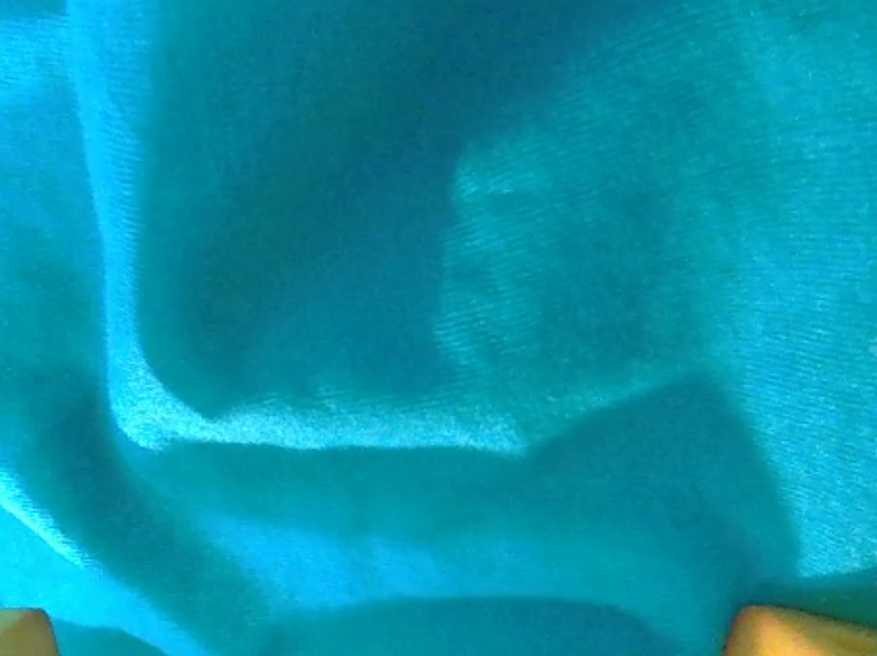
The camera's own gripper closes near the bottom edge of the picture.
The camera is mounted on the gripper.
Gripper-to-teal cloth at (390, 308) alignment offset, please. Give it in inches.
0.0 in left; 1.6 in up
